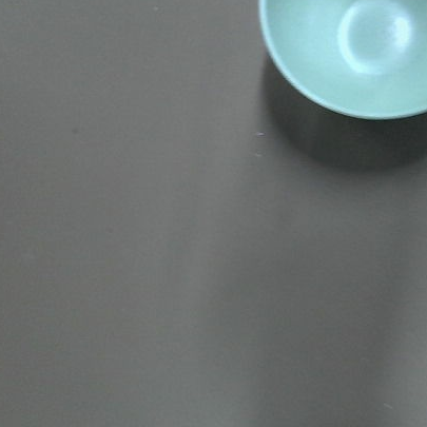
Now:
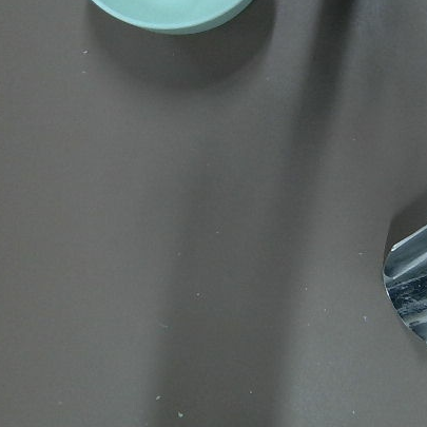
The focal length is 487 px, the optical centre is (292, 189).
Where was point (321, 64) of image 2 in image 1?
out of view
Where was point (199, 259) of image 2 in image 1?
[391, 363]
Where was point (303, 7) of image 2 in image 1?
out of view
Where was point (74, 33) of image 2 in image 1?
[249, 108]
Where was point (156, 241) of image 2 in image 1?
[341, 340]
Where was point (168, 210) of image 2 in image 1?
[354, 304]
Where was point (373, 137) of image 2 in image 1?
out of view
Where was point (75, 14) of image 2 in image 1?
[250, 87]
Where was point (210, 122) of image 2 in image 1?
[402, 207]
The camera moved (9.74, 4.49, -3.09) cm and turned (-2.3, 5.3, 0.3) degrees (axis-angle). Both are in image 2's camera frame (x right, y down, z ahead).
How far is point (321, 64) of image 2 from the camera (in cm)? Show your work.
Same point in image 1: out of view, so can't triangulate
Estimated depth ≈ 33.6 cm
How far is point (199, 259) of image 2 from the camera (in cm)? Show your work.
Same point in image 1: (391, 363)
Lens distortion: small
With the camera's turn undone = (391, 363) rotated by (2.3, -5.3, -0.3) degrees = (345, 339)
Parallax in x = 345 - 199 = 146 px
Pixels from centre = 345 - 292 = 53 px
Depth = (focal length * move right - pixels from centre * move ahead) / parallax = (487 * 9.74 - 53 * (-3.09)) / 146 = (4743.38 - (-163.77)) / 146 = 4907.15 / 146 = 33.6 cm
